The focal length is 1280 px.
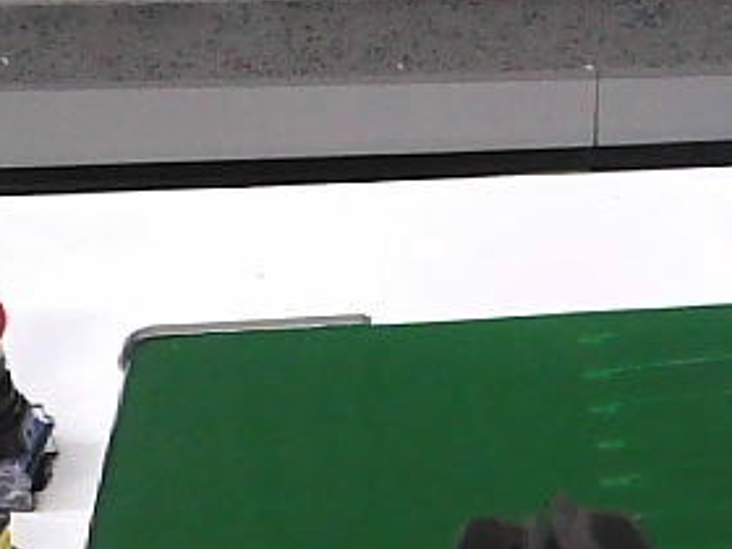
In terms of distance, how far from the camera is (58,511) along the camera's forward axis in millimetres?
467

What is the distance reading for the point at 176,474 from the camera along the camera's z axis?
381mm

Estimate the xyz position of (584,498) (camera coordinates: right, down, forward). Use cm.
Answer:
(6.2, 6.4, 36.0)

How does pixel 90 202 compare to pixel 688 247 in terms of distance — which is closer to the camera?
pixel 688 247

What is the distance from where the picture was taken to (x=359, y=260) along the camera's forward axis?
562 mm

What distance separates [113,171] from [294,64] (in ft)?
0.351

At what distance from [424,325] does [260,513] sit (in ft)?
0.294

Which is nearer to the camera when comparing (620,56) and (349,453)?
(349,453)

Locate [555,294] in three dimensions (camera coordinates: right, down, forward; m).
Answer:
(0.079, 0.008, 0.533)

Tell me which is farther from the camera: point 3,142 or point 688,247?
point 3,142

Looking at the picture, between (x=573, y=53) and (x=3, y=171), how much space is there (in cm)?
26.8

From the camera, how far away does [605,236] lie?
0.561 meters

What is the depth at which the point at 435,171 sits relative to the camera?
2.019ft

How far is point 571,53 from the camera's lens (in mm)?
562

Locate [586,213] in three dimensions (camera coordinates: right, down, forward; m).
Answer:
(0.100, -0.028, 0.576)

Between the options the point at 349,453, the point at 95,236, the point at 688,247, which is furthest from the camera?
the point at 95,236

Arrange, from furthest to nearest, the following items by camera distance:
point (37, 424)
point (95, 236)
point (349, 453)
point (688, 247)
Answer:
point (95, 236), point (688, 247), point (37, 424), point (349, 453)

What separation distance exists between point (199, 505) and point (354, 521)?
0.044 m

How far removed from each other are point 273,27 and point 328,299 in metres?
0.119

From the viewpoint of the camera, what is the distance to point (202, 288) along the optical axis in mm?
555

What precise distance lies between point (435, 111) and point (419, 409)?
9.06 inches

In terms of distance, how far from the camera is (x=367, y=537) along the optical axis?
35.6 centimetres

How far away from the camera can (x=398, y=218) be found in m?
0.584
